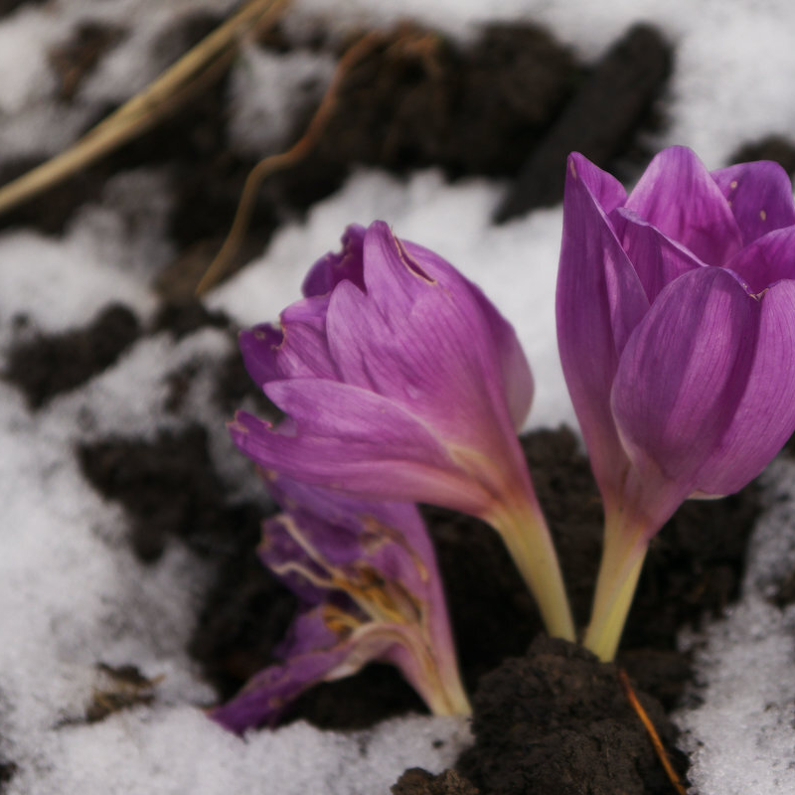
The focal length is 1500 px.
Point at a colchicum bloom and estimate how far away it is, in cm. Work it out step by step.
Pixel: (682, 340)
Edge pixels: (610, 658), (714, 172)
Apparent size = √((714 − 610)² + (658 − 172)²) = 497 px
True size ≈ 7.5 cm
Distance = focal length × true size ÷ apparent size = 1500 × 7.5 ÷ 497 = 22.6 cm
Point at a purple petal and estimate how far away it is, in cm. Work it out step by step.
Pixel: (594, 317)
Edge pixels: (580, 155), (606, 498)
Apparent size = √((606 − 580)² + (498 − 155)²) = 344 px
True size ≈ 5.3 cm
Distance = focal length × true size ÷ apparent size = 1500 × 5.3 ÷ 344 = 23.1 cm
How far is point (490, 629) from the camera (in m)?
0.291
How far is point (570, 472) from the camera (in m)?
0.296
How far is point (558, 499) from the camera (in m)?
0.292
